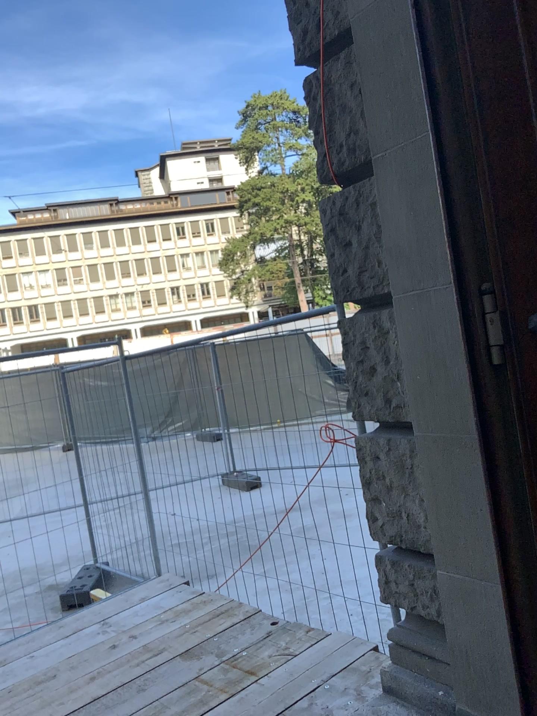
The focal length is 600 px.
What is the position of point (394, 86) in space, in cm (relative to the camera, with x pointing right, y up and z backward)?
(43, 90, -205)

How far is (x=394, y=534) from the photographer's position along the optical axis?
95.0 inches

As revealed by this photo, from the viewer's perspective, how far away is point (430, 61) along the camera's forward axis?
1.72 m

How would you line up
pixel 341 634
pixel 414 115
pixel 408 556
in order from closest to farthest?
1. pixel 414 115
2. pixel 408 556
3. pixel 341 634

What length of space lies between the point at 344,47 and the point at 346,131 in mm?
302

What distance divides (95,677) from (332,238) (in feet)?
8.20

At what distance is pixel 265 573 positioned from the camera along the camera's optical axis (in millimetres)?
4914

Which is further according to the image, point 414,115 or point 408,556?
point 408,556

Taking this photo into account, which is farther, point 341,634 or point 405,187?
point 341,634

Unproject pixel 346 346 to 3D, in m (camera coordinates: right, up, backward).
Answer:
(0.34, 0.01, -2.55)

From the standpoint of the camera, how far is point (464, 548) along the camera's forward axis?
2.03 metres

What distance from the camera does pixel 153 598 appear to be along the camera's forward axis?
3918 millimetres

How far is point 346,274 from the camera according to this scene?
248 cm

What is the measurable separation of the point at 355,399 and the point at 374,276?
528 millimetres

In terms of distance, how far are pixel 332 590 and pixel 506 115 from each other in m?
3.63

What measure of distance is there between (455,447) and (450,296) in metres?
0.51

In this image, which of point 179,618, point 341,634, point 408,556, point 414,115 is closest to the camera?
point 414,115

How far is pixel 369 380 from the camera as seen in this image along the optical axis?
96.8 inches

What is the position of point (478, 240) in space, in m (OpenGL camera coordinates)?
(0.59, 0.31, -1.69)

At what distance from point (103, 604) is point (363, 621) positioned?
5.64ft

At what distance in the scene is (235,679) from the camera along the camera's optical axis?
2.81 m

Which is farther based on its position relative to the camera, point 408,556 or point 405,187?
point 408,556

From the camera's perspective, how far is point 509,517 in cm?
168
